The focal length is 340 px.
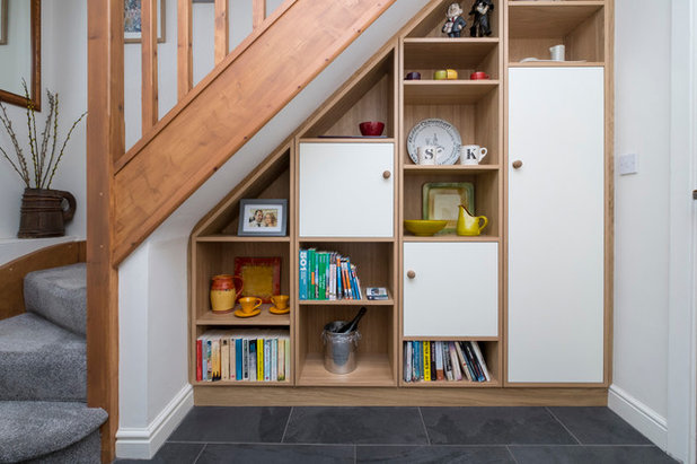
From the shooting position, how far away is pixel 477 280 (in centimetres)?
155

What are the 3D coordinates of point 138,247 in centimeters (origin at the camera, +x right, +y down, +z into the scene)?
(-76, 6, 124)

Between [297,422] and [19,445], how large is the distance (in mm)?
894

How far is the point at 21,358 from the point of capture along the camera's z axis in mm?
1179

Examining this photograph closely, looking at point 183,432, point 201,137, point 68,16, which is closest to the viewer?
point 201,137

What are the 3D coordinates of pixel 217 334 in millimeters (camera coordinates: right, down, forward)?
(-629, 491, 1632)

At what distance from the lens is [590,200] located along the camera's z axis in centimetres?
154

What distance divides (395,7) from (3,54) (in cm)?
186

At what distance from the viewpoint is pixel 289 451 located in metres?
1.28

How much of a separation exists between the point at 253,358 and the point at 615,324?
1.65 meters

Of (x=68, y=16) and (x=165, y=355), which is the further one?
(x=68, y=16)

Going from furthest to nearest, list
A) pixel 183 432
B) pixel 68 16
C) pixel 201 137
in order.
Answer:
pixel 68 16, pixel 183 432, pixel 201 137

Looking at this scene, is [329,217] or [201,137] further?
[329,217]

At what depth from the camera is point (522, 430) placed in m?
1.39

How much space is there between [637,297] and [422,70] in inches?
58.2

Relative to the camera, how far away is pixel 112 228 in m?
1.19

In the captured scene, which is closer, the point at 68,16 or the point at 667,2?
the point at 667,2

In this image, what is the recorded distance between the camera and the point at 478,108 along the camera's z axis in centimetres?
182

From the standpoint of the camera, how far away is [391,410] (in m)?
1.55

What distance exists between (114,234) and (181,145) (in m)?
0.39

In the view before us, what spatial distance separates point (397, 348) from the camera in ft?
5.15

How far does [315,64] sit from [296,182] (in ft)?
1.78

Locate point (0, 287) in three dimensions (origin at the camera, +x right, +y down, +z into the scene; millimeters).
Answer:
(-1498, 238, 1467)
